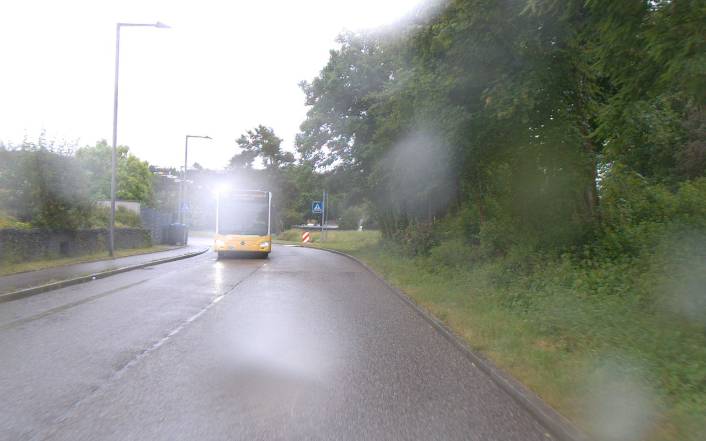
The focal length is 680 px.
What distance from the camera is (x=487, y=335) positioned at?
8.48 metres

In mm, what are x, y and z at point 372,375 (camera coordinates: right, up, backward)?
(196, -1503, -6899)

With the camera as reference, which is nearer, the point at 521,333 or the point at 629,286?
the point at 521,333

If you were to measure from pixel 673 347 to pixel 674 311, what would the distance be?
3.79 ft

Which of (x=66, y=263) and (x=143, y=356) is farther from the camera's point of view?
(x=66, y=263)

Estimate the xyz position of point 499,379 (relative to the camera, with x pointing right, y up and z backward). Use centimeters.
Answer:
(146, -151, -678)

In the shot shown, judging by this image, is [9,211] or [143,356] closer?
[143,356]

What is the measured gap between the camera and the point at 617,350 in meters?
6.68

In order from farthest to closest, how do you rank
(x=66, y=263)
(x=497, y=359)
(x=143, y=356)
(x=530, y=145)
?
1. (x=66, y=263)
2. (x=530, y=145)
3. (x=143, y=356)
4. (x=497, y=359)

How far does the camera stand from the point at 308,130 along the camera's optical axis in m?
34.2

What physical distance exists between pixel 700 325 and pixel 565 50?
7.55 metres

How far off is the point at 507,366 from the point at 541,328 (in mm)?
2121

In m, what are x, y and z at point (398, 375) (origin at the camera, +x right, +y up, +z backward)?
(0.47, -1.52, -6.95)

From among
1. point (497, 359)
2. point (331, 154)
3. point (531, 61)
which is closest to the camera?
point (497, 359)

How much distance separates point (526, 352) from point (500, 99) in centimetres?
579

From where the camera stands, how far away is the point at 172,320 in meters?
10.5

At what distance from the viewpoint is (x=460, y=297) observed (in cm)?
1224

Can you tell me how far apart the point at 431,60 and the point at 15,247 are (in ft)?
39.6

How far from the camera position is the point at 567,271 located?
37.8 feet

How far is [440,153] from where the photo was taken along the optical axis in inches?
792

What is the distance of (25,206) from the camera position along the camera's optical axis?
2111 centimetres

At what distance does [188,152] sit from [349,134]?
22.0 meters

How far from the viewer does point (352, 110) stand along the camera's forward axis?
129ft
